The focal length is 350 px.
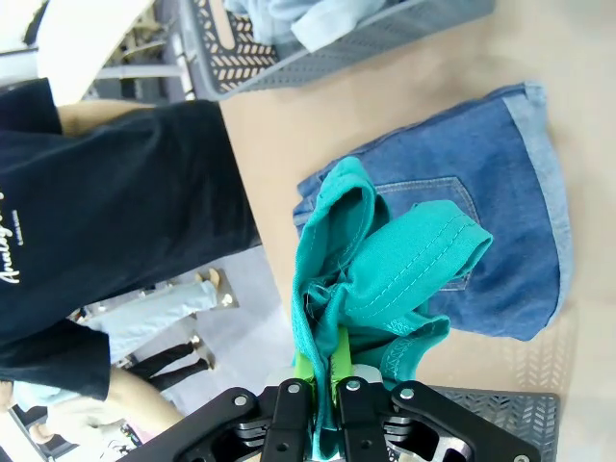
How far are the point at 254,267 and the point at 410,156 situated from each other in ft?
5.572

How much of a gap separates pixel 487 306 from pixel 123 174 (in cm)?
48.8

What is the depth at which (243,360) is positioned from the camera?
240.1 centimetres

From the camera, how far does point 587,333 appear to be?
0.977 ft

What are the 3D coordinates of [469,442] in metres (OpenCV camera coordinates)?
(0.041, 0.053, 0.070)

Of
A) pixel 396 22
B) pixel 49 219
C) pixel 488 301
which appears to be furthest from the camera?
pixel 49 219

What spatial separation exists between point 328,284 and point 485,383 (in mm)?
402

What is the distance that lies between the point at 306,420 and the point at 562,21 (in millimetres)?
378

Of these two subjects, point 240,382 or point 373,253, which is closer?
point 373,253

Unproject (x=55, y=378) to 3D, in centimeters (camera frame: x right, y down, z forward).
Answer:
(-36.8, 21.3, 38.2)

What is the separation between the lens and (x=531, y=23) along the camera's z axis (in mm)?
244

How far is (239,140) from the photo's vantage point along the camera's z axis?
20.54 inches

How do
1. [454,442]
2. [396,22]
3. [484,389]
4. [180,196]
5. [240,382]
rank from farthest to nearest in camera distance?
1. [240,382]
2. [180,196]
3. [484,389]
4. [396,22]
5. [454,442]

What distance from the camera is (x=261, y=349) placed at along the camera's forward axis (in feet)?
7.203

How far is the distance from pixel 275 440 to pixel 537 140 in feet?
0.988

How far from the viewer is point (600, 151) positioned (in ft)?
0.807

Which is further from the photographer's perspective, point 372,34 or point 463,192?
point 463,192

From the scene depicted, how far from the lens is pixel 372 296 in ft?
0.397

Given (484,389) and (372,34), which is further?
(484,389)

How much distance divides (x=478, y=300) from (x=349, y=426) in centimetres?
28.4

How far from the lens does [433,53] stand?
317 mm

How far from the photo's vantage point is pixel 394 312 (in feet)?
0.403

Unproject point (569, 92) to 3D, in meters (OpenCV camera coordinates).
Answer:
(0.250, -0.134, 0.248)
